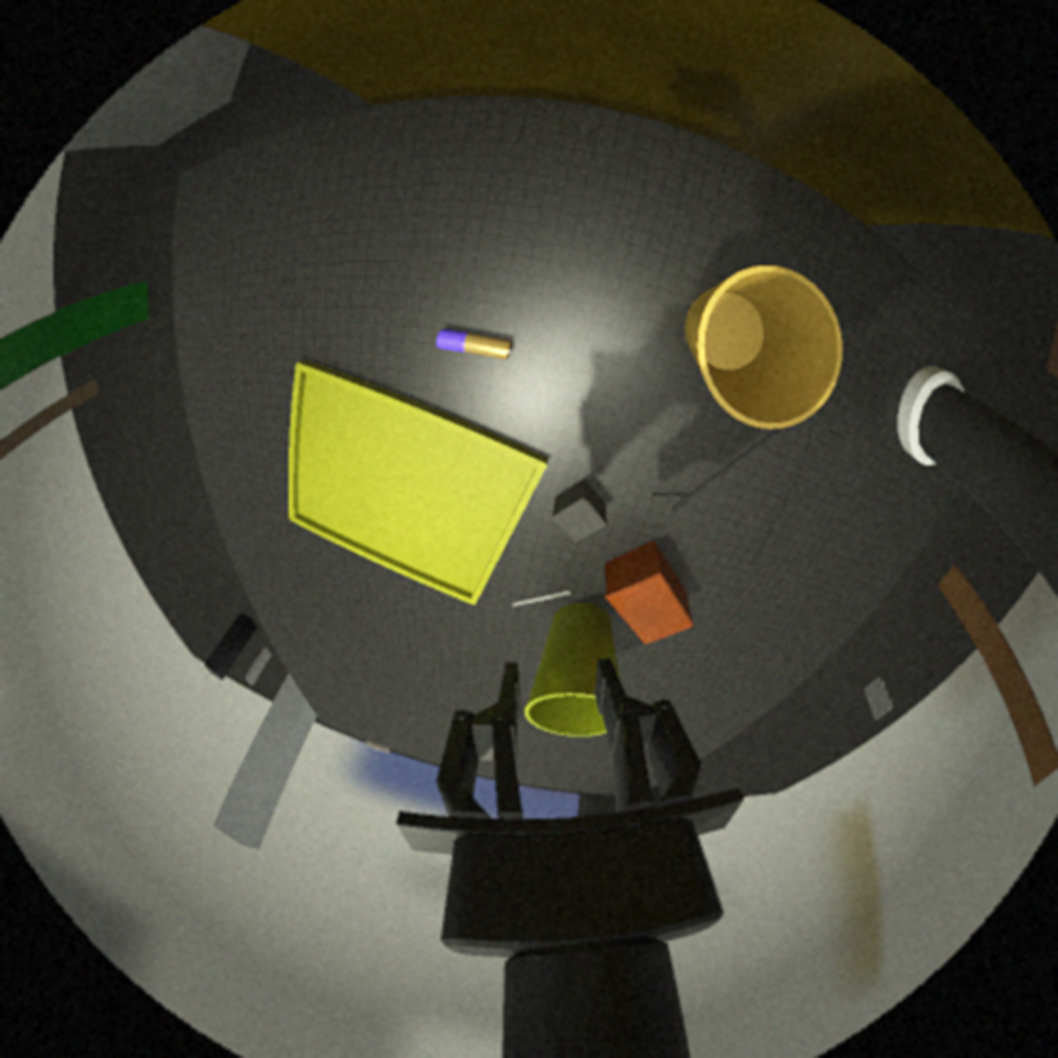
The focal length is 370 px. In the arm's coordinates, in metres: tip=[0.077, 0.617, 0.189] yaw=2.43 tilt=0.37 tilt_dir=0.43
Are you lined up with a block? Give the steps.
Block: at (580, 511)
Going straight down, the gripper lands at: (573, 519)
Gap right in the picture ≈ 0.006 m
Gap up in the picture ≈ 0.007 m
Picture right, in the arm's axes = (cos(yaw), sin(yaw)) = (cos(2.43), sin(2.43)) = (-0.757, 0.653)
Picture up, in the arm's axes = (-sin(yaw), cos(yaw)) = (-0.653, -0.757)
Move = gap right × picture right + gap up × picture up = 0.006 × (-0.757, 0.653) + 0.007 × (-0.653, -0.757) = (-0.009, -0.001) m
Goal = tip + move = (0.077, 0.617) + (-0.009, -0.001) = (0.068, 0.616) m
Distance to move = √((-0.009)² + (-0.001)²) = 0.009 m
Lined up (within 0.02 m)? 0.009 < 0.02, so yes
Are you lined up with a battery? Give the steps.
Battery: at (475, 344)
Going straight down, the gripper lands at: (573, 519)
Gap right in the picture ≈ -0.069 m
Gap up in the picture ≈ 0.127 m
Picture right, in the arm's axes = (cos(yaw), sin(yaw)) = (cos(2.43), sin(2.43)) = (-0.757, 0.653)
Picture up, in the arm's axes = (-sin(yaw), cos(yaw)) = (-0.653, -0.757)
Move = gap right × picture right + gap up × picture up = -0.069 × (-0.757, 0.653) + 0.127 × (-0.653, -0.757) = (-0.031, -0.141) m
Goal = tip + move = (0.077, 0.617) + (-0.031, -0.141) = (0.046, 0.476) m
Distance to move = √((-0.031)² + (-0.141)²) = 0.144 m
Lined up (within 0.02 m)? 0.144 ≥ 0.02, so no
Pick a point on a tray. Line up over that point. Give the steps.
Tray: at (403, 480)
Going straight down, the gripper lands at: (573, 519)
Gap right in the picture ≈ -0.149 m
Gap up in the picture ≈ 0.012 m
Picture right, in the arm's axes = (cos(yaw), sin(yaw)) = (cos(2.43), sin(2.43)) = (-0.757, 0.653)
Picture up, in the arm's axes = (-sin(yaw), cos(yaw)) = (-0.653, -0.757)
Move = gap right × picture right + gap up × picture up = -0.149 × (-0.757, 0.653) + 0.012 × (-0.653, -0.757) = (0.105, -0.106) m
Goal = tip + move = (0.077, 0.617) + (0.105, -0.106) = (0.182, 0.511) m
Distance to move = √(0.105² + (-0.106)²) = 0.149 m
Lined up to begin with (within 0.02 m)? 0.149 ≥ 0.02, so no
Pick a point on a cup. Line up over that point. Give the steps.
Cup: at (571, 671)
Going straight down, the gripper lands at: (573, 519)
Gap right in the picture ≈ 0.007 m
Gap up in the picture ≈ -0.113 m
Picture right, in the arm's axes = (cos(yaw), sin(yaw)) = (cos(2.43), sin(2.43)) = (-0.757, 0.653)
Picture up, in the arm's axes = (-sin(yaw), cos(yaw)) = (-0.653, -0.757)
Move = gap right × picture right + gap up × picture up = 0.007 × (-0.757, 0.653) + (-0.113) × (-0.653, -0.757) = (0.068, 0.090) m
Goal = tip + move = (0.077, 0.617) + (0.068, 0.090) = (0.145, 0.707) m
Distance to move = √(0.068² + 0.090²) = 0.113 m
Lined up to begin with (within 0.02 m)? 0.113 ≥ 0.02, so no
